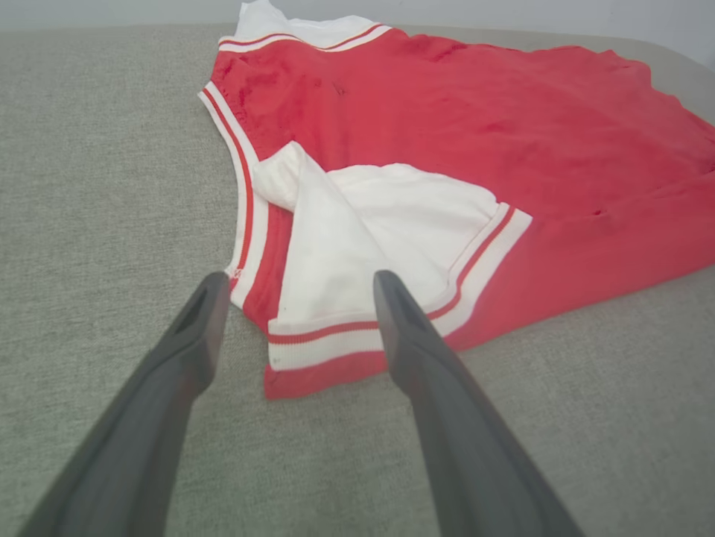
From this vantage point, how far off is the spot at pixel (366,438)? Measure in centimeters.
15.1 cm.
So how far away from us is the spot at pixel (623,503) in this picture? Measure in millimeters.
168 mm.
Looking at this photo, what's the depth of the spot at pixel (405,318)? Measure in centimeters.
8.7 cm.
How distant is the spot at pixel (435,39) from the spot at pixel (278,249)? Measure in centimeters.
27.4 cm.
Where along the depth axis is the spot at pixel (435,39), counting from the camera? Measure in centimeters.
32.8 cm.
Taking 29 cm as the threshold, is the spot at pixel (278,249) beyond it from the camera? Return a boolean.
False
